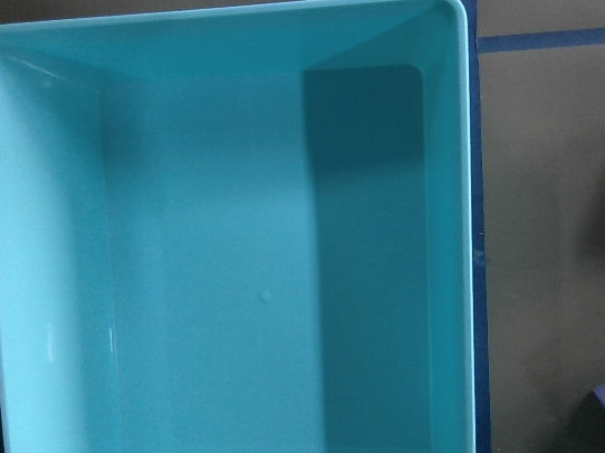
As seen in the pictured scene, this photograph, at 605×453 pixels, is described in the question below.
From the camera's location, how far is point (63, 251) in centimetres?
31.9

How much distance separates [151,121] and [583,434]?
0.356 meters

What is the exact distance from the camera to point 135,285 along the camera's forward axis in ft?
1.165

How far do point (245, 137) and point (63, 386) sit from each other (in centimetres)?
18.9

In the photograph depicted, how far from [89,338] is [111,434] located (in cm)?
7.2

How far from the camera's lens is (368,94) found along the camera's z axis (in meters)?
0.335

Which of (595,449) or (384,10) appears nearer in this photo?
(384,10)

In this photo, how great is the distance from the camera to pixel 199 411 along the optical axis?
359 millimetres

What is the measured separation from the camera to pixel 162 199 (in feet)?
1.146

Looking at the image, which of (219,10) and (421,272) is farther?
(421,272)

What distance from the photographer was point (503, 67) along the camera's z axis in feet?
1.079

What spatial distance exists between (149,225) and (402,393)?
204 mm

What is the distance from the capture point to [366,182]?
34.0 centimetres

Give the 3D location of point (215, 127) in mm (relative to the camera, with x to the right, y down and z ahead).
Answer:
(-57, -65, 343)

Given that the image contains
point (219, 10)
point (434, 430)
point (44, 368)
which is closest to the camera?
point (219, 10)

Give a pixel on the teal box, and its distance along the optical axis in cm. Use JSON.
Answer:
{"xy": [221, 260], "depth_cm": 35.0}

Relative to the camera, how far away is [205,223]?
0.349 meters

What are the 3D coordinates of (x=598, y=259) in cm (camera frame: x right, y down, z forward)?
(19.4, 2.2, 33.3)
